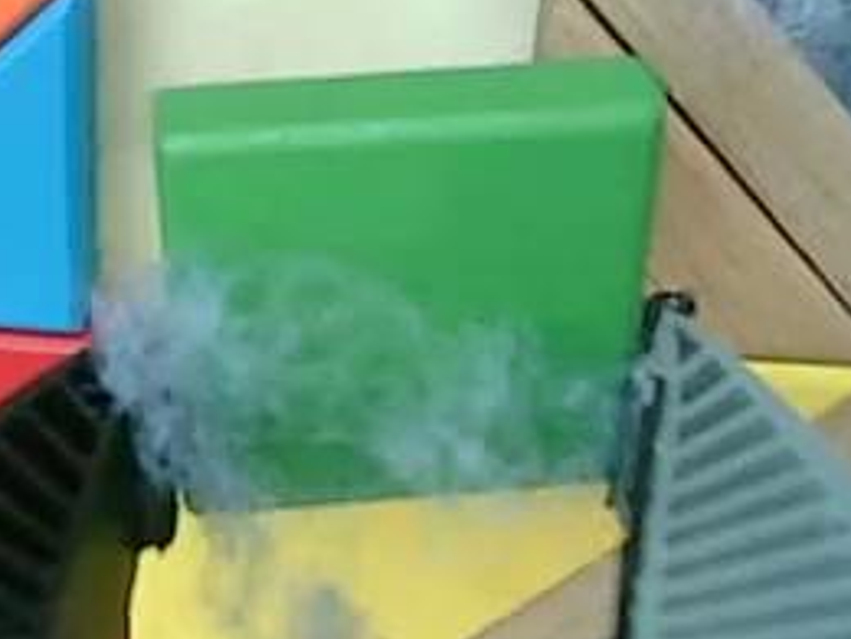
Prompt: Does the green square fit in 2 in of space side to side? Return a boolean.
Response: True

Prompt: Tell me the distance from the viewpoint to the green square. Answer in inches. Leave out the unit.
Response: 4.0

